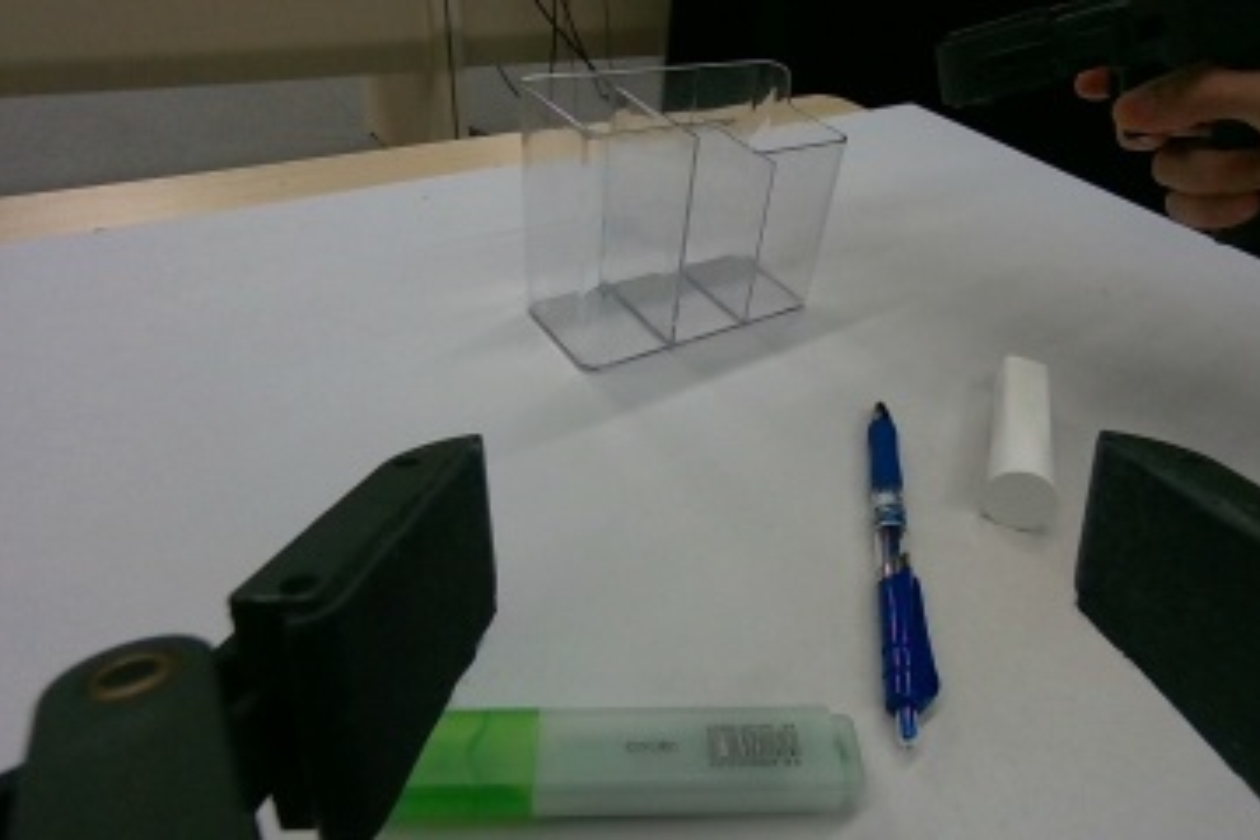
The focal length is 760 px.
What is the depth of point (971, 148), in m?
0.611
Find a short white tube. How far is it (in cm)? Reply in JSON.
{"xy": [1023, 439], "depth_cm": 28.4}
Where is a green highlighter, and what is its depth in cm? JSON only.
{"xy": [642, 764], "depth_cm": 17.8}
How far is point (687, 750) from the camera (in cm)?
18.2
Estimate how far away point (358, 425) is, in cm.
27.3
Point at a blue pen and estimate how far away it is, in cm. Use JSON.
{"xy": [894, 568], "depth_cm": 24.7}
